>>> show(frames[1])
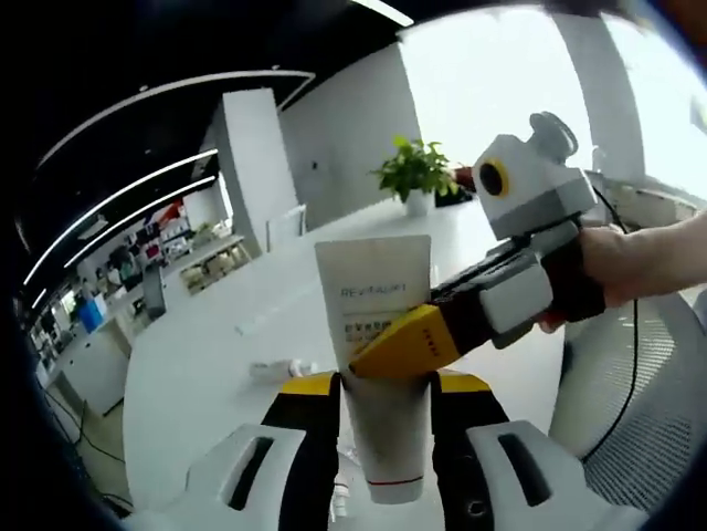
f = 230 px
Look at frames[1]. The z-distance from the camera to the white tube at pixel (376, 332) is 3.8 inches.
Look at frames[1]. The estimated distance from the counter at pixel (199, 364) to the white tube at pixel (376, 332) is 20.2 inches.
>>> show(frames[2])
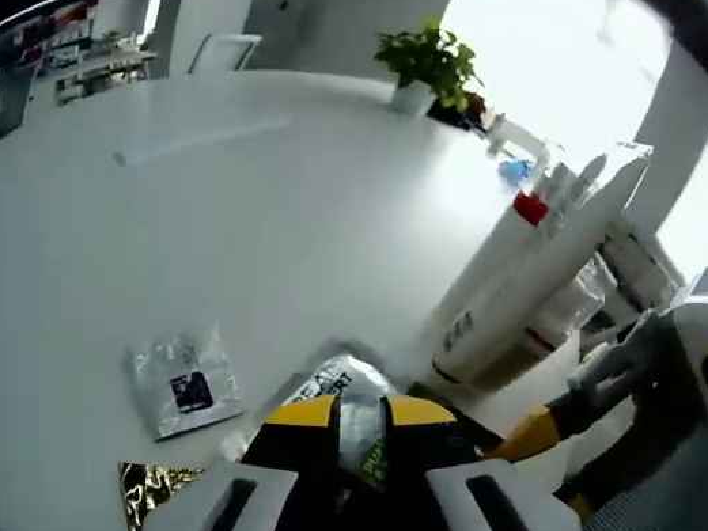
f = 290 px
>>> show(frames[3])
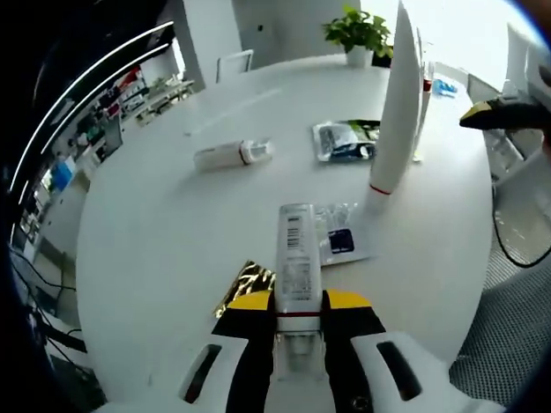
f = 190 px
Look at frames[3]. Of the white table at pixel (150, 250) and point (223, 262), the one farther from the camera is the white table at pixel (150, 250).
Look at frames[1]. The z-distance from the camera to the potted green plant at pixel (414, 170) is 35.7 inches.
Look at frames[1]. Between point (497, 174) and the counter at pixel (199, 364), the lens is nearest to point (497, 174).
